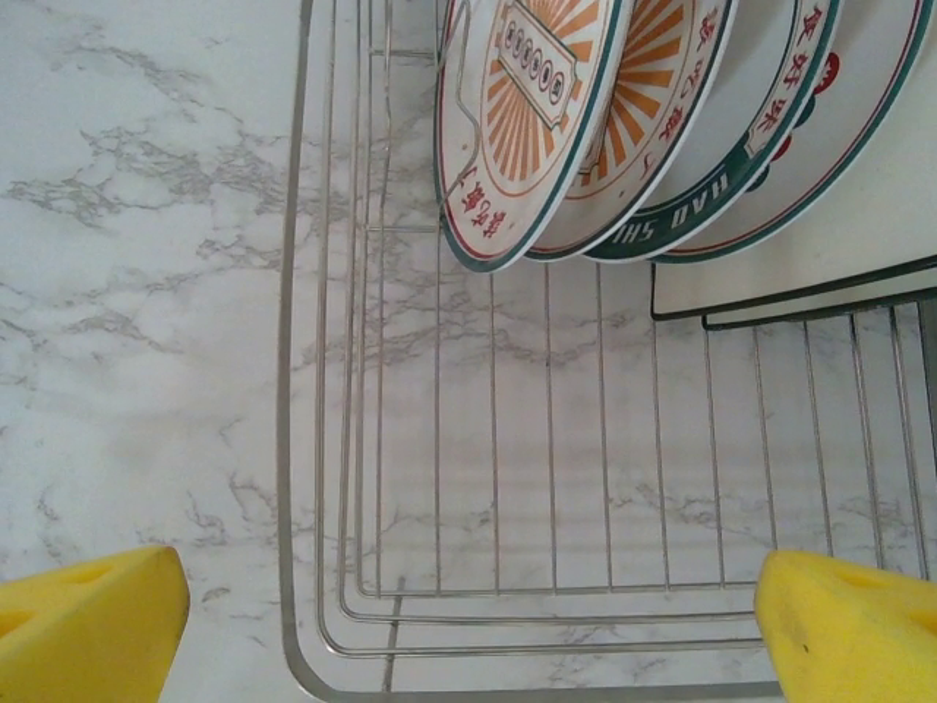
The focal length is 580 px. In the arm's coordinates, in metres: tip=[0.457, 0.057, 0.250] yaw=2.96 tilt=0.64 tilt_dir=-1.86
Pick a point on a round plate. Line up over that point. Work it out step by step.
Round plate: at (535, 81)
Where the gripper would land: (441, 505)
Offset right in the picture ≈ 0.037 m
Offset up in the picture ≈ 0.186 m
Picture right, in the arm's axes = (cos(yaw), sin(yaw)) = (cos(2.96), sin(2.96)) = (-0.984, 0.181)
Picture up, in the arm's axes = (-sin(yaw), cos(yaw)) = (-0.181, -0.984)
Move = offset right × picture right + offset up × picture up = 0.037 × (-0.984, 0.181) + 0.186 × (-0.181, -0.984) = (-0.070, -0.176) m
New position = tip + move = (0.457, 0.057) + (-0.070, -0.176) = (0.387, -0.119) m
Length of the move = √((-0.070)² + (-0.176)²) = 0.189 m
Lined up before moving (within 0.02 m)? 0.189 ≥ 0.02, so no
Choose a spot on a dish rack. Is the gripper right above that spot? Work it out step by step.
Dish rack: at (542, 484)
Where the gripper would land: (441, 505)
Offset right in the picture ≈ 0.057 m
Offset up in the picture ≈ 0.011 m
Picture right, in the arm's axes = (cos(yaw), sin(yaw)) = (cos(2.96), sin(2.96)) = (-0.984, 0.181)
Picture up, in the arm's axes = (-sin(yaw), cos(yaw)) = (-0.181, -0.984)
Move = offset right × picture right + offset up × picture up = 0.057 × (-0.984, 0.181) + 0.011 × (-0.181, -0.984) = (-0.058, -0.001) m
New position = tip + move = (0.457, 0.057) + (-0.058, -0.001) = (0.399, 0.056) m
Length of the move = √((-0.058)² + (-0.001)²) = 0.058 m
Lined up (within 0.02 m)? 0.058 ≥ 0.02, so no
